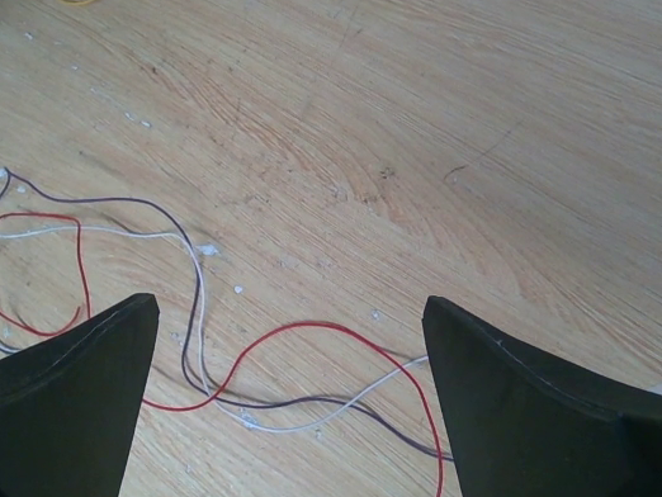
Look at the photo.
Prompt: Along the viewing direction, how far away is the spot at pixel (499,293)?
Response: 12.2 in.

Prompt: Along the viewing direction, how far away is the spot at pixel (346,57)?
Response: 13.4 in.

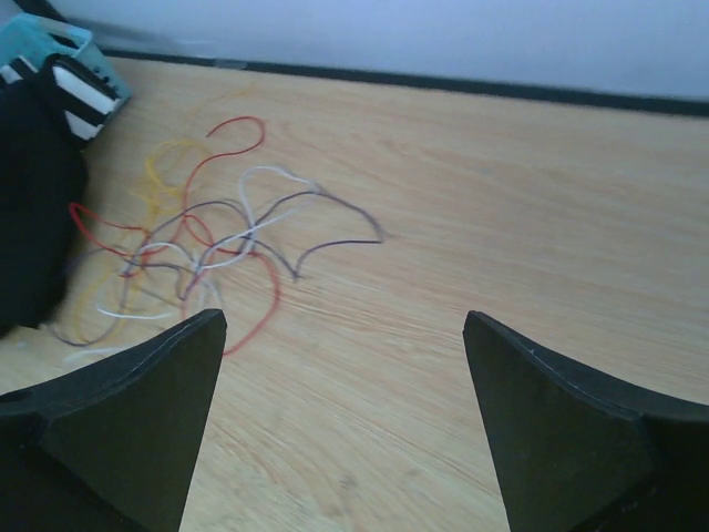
Prompt: Along the viewing direction, how far away is the spot at pixel (273,353)?
Response: 13.8 in.

Prompt: Along the viewing direction, how far away is the spot at pixel (67,151)?
Response: 18.7 in.

